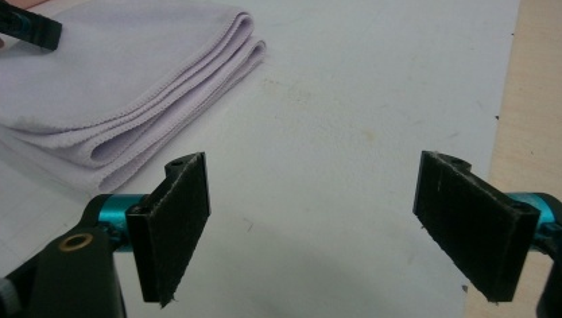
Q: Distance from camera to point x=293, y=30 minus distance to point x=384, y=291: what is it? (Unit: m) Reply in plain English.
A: By about 0.167 m.
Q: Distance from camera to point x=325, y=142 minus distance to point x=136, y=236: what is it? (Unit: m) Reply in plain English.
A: By about 0.129 m.
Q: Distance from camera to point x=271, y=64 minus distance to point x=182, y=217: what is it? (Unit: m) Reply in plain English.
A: By about 0.180 m.
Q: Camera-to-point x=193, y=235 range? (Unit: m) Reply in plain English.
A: I'd estimate 0.087 m.
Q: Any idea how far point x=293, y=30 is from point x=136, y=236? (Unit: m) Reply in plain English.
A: It comes to 0.280 m.
